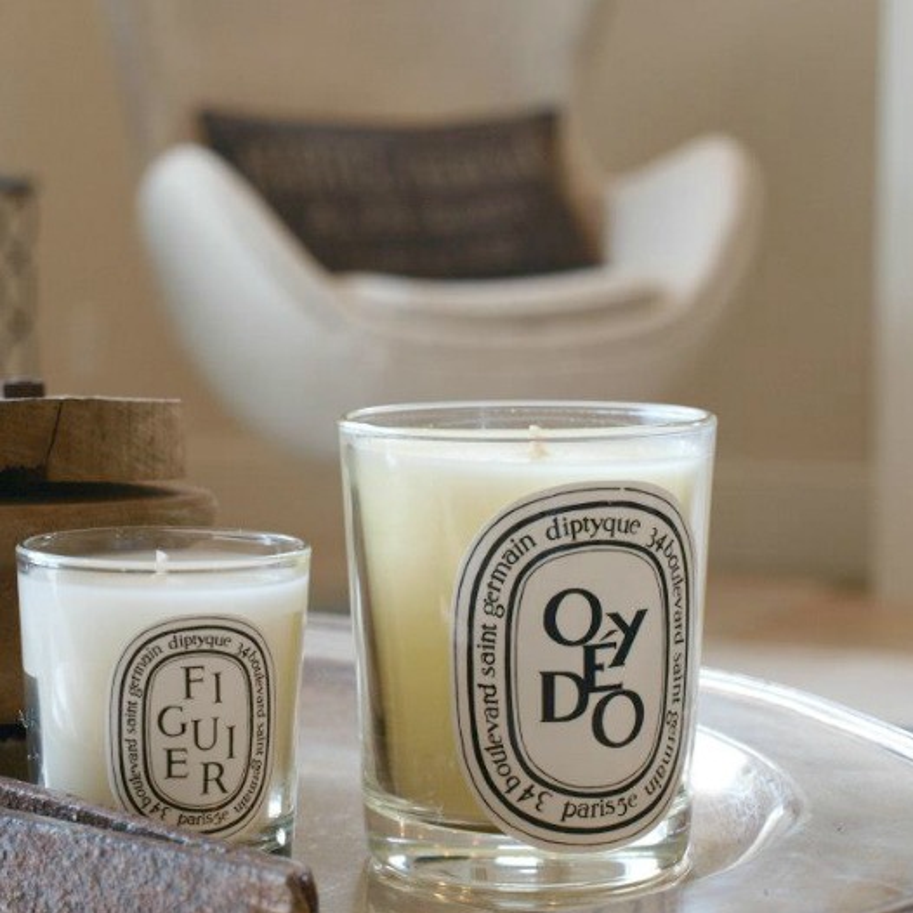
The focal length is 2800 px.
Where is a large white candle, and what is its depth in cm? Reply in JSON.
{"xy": [431, 552], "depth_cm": 53.2}
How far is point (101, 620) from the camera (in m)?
0.54
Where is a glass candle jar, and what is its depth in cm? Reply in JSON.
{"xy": [528, 639], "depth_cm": 52.0}
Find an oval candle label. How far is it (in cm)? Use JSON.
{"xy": [575, 662], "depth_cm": 52.2}
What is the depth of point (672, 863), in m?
0.55
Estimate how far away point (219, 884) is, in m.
0.47
